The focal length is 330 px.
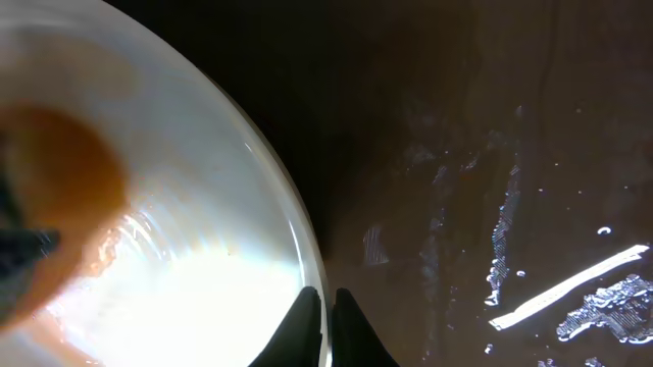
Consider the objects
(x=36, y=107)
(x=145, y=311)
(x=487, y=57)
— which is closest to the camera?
(x=487, y=57)

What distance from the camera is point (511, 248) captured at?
97 millimetres

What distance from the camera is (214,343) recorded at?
5.25 inches

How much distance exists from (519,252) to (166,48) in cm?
12.2

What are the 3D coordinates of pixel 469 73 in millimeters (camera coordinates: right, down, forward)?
(37, -28, 84)

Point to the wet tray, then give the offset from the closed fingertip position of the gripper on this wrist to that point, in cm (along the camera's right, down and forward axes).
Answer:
(459, 153), offset (3.8, -4.3, -0.3)

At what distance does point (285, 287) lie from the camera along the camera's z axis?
11.9cm

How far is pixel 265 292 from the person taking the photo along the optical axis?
122 mm

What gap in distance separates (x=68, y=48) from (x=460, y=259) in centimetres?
14.1

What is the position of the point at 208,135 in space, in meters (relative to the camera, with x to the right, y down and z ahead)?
(-0.037, -0.015, 0.106)

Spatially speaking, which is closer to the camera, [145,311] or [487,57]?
[487,57]

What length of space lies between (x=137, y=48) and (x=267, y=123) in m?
0.046

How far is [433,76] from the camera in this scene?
0.284 feet

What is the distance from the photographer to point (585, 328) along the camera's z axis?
0.327 feet

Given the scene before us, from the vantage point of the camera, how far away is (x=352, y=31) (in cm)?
8.7

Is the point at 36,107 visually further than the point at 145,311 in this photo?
No

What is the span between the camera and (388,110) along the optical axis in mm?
92

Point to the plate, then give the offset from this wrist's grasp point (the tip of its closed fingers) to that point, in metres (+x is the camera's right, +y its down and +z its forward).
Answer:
(184, 255), offset (-0.053, -0.007, 0.031)

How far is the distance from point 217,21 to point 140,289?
0.351 ft
